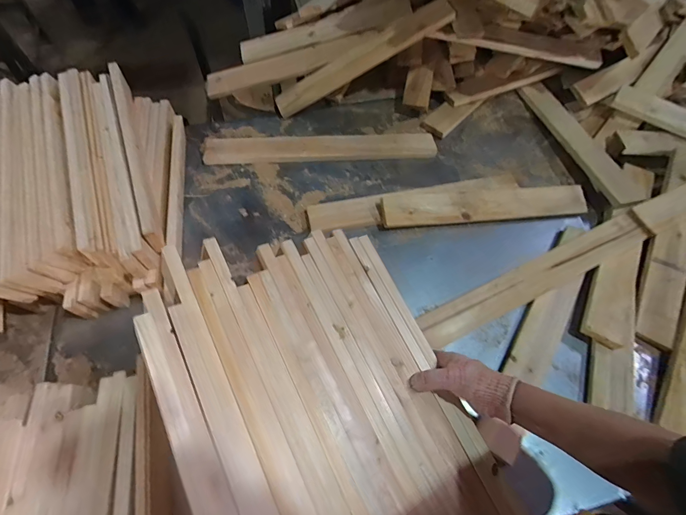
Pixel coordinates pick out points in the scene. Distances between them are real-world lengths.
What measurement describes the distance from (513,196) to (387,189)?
1.031 feet

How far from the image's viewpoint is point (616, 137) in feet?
3.04

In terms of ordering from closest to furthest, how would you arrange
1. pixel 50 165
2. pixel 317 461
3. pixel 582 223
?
pixel 317 461
pixel 50 165
pixel 582 223

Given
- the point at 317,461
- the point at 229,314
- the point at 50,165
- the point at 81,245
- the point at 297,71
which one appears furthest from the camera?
the point at 297,71

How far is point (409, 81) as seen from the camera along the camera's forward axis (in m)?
1.01

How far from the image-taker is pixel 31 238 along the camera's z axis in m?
0.59

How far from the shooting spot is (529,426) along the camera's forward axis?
0.46m

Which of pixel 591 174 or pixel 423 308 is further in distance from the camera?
pixel 591 174

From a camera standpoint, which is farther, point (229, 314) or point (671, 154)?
point (671, 154)

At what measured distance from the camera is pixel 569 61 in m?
1.06

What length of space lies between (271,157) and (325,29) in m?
0.46

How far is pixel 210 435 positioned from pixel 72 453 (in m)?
0.28

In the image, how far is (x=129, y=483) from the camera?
0.49 meters

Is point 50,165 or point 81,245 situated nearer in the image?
point 81,245

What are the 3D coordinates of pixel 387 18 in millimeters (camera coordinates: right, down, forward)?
(128, -679, 979)

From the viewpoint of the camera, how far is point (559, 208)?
0.86 meters

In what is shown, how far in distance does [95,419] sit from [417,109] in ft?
3.34

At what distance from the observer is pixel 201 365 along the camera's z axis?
422mm

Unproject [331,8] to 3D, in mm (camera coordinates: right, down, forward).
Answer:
(-35, -792, 1093)

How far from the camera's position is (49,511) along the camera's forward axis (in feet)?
1.56

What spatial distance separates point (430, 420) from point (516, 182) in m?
0.67

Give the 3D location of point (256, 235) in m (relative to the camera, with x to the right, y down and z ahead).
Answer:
(-0.197, -0.050, 0.780)

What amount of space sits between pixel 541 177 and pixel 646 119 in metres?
0.34
